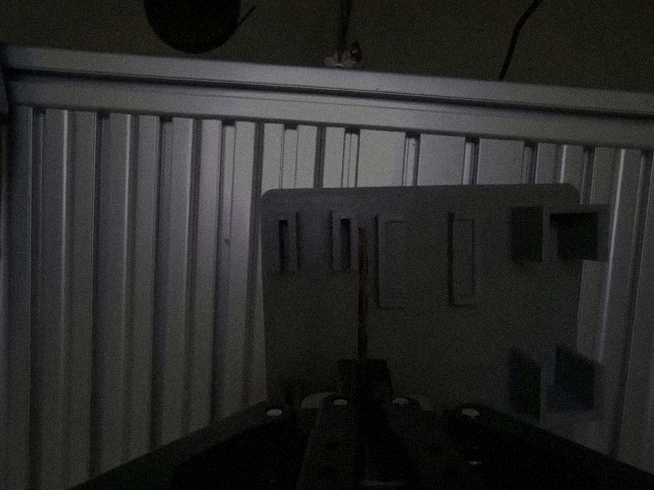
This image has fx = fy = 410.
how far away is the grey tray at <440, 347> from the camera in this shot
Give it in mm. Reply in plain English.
The grey tray at <440, 347> sits about 262 mm away.
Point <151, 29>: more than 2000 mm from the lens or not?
no
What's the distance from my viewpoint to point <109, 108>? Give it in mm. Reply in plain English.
Estimated at 252 mm.
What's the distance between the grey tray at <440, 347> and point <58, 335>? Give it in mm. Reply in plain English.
Just about 250 mm.
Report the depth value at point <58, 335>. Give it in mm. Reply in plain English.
I'd estimate 261 mm.
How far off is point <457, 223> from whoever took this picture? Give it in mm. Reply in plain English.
Maybe 251 mm.
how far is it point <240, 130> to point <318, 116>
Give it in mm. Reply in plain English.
I'd say 50 mm.
